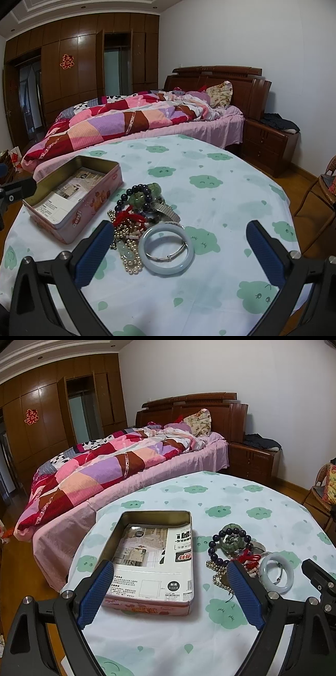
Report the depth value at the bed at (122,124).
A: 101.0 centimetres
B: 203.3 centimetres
A
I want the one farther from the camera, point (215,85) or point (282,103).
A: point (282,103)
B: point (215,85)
B
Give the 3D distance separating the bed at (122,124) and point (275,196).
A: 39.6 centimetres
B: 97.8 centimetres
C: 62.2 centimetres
B
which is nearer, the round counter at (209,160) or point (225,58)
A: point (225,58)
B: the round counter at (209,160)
B
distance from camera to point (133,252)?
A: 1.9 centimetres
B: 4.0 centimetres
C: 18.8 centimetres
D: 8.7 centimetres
C
